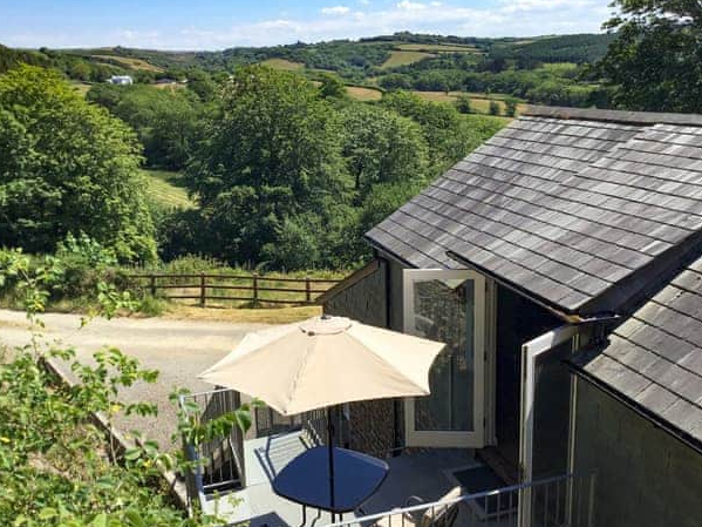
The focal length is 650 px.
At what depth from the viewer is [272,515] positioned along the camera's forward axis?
7272 millimetres

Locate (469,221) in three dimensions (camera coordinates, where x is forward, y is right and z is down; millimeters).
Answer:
(8765, 1594, -568)

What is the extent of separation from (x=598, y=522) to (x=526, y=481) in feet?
2.25

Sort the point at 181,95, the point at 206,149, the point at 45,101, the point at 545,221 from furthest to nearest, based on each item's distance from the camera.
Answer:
the point at 181,95, the point at 206,149, the point at 45,101, the point at 545,221

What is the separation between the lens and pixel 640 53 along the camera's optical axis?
2697 cm

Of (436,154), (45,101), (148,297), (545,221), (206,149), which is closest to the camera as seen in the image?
(545,221)

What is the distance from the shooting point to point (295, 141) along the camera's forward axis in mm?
37636

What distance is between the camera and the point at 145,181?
31.4 m

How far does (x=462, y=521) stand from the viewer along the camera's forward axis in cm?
688

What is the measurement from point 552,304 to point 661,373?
3.63ft

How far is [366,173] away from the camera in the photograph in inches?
1798

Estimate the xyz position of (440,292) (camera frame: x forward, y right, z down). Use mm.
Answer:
(7648, 1048, 345)

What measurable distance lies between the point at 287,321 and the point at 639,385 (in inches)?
632

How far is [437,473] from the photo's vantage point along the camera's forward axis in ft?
26.2

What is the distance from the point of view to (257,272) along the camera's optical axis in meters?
27.4

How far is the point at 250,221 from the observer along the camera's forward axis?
119 ft

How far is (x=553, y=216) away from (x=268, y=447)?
4813 mm

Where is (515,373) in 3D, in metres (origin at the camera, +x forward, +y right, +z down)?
(8.42, 2.13, 1.43)

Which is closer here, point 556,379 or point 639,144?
point 556,379

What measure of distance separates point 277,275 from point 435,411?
19.0 meters

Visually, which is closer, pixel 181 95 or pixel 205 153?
pixel 205 153

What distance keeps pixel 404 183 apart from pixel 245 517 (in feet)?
121

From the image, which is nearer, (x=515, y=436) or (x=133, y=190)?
(x=515, y=436)
